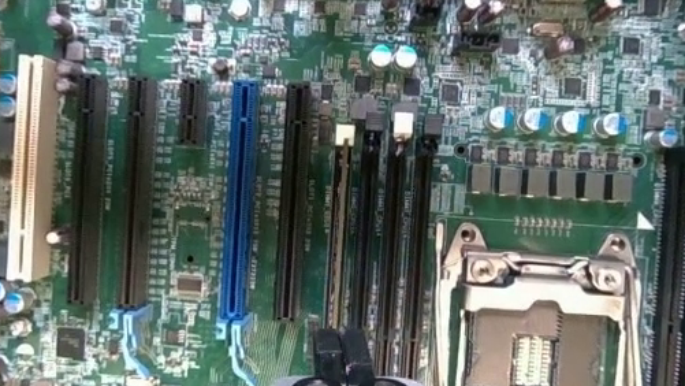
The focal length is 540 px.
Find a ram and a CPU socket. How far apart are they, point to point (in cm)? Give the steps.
Ram: pixel (342, 229), depth ≈ 20.6 cm
CPU socket: pixel (538, 338), depth ≈ 20.2 cm
Offset across the image ≈ 8.5 cm
Depth offset = 20.6 - 20.2 = 0.4 cm
Distance = √(offset across the image² + depth offset²) = √(8.5² + 0.4²) = 8.5 cm
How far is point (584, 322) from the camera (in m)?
0.20
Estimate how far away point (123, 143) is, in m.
0.21
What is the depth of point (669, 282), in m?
0.20
